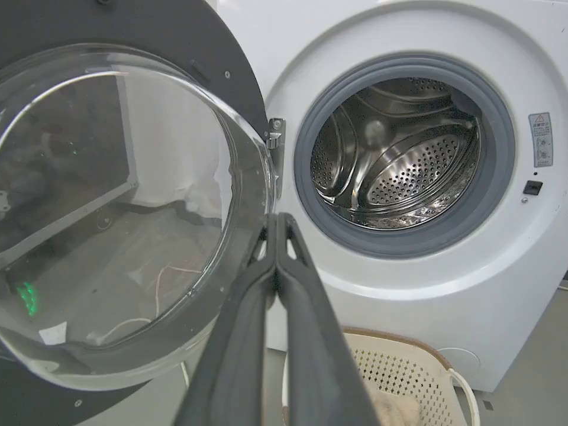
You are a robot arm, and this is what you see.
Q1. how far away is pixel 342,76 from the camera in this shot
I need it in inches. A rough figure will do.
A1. 17in

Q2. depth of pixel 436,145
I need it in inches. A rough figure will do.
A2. 31in

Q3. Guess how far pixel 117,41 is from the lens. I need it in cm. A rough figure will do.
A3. 23cm

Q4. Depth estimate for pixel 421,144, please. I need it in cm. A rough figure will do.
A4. 79cm

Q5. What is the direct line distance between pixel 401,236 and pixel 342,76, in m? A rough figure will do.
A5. 0.30m

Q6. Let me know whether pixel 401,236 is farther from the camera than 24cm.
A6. yes

